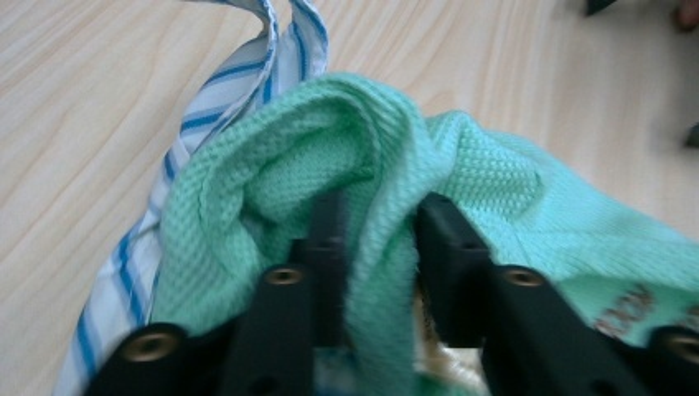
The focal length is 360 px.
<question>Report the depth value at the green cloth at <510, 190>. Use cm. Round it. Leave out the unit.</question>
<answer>11</answer>
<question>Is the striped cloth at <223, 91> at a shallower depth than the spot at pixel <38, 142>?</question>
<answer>yep</answer>
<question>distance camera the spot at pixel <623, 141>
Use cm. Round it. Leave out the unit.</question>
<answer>17</answer>
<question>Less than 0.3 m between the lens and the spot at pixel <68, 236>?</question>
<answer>yep</answer>
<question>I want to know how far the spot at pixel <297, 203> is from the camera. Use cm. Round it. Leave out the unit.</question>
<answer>10</answer>
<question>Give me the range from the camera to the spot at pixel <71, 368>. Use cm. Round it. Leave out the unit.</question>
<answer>10</answer>
